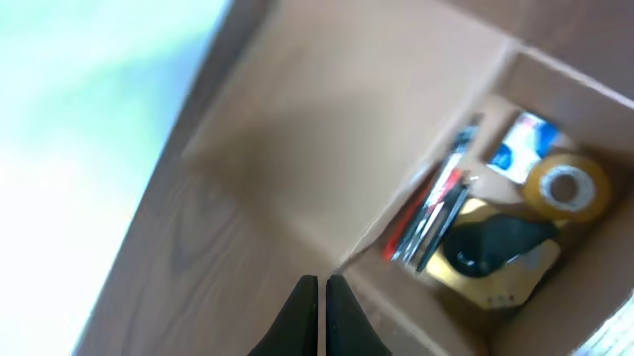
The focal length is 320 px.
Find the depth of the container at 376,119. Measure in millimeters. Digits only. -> 226
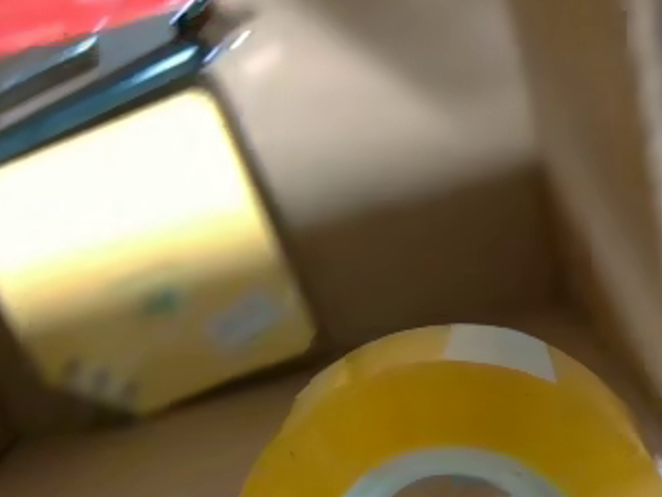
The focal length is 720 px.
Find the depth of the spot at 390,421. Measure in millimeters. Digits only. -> 70
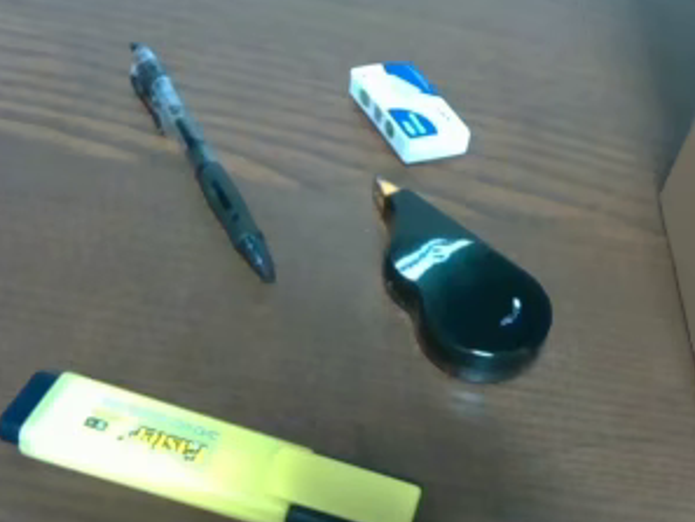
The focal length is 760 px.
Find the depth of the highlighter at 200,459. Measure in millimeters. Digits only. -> 217
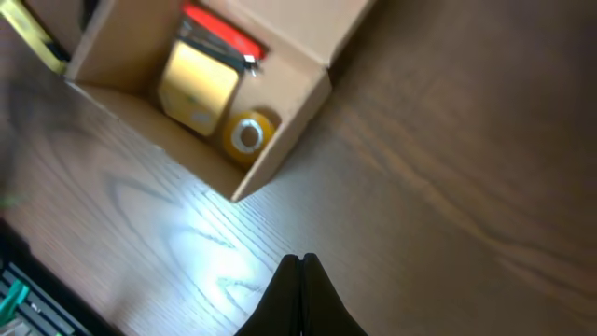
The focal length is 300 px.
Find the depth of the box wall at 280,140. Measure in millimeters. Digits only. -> 257
